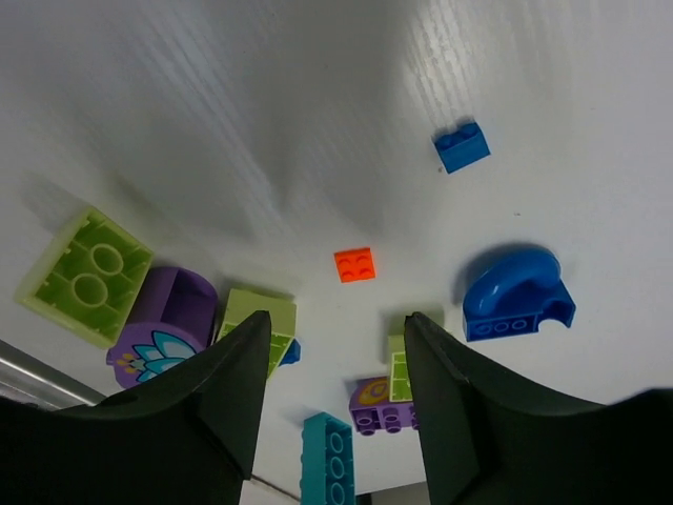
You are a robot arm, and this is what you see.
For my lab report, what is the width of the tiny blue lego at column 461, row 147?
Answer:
Approximately 1.6 cm
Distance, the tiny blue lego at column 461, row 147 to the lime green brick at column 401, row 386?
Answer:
Approximately 13.3 cm
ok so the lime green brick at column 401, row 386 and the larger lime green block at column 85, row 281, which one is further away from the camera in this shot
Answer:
The lime green brick
